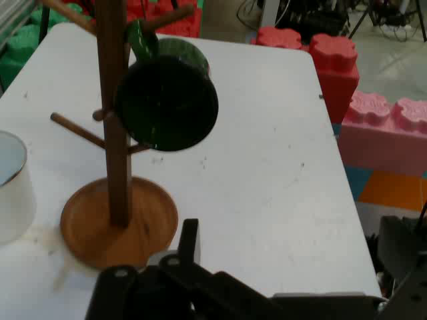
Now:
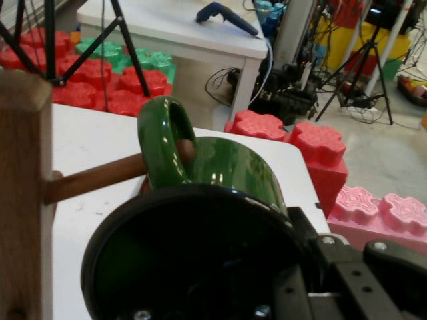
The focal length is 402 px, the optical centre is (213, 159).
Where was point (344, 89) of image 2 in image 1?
[377, 7]
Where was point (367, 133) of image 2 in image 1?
[399, 50]
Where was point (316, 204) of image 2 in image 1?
[319, 96]
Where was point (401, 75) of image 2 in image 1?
out of view
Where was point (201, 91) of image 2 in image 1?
[233, 18]
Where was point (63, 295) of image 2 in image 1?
hidden
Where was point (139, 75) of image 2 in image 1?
[173, 2]
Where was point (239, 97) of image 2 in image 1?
[266, 17]
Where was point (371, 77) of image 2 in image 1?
out of view
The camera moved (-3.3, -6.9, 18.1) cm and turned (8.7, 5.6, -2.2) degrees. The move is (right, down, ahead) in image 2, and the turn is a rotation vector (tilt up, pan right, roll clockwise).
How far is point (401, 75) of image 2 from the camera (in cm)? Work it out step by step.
Same point in image 1: out of view, so can't triangulate
Depth by eye: about 327.0 cm
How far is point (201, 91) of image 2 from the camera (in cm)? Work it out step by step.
Same point in image 1: (233, 18)
Lens distortion: small
Without the rotation = (233, 18) rotated by (-8.7, -5.6, 2.2) degrees = (198, 84)
Shift in y = 84 - 91 = -7 px, too small to triangulate
Depth by eye: about 239.9 cm
